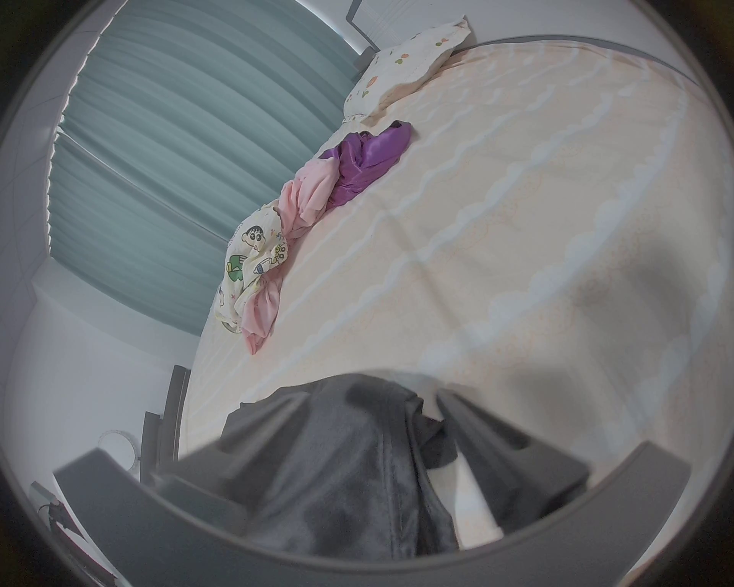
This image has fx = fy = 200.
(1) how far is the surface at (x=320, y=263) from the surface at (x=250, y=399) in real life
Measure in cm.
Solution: 22.9 centimeters or so.
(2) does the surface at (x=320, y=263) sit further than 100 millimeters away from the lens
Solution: Yes
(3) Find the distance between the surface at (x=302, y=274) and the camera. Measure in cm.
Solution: 29.0 centimeters, roughly.
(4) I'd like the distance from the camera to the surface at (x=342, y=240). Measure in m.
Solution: Maybe 0.249 meters.
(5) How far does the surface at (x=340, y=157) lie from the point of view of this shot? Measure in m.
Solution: Approximately 0.274 meters.
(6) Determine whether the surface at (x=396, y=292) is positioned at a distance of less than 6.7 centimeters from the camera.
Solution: No
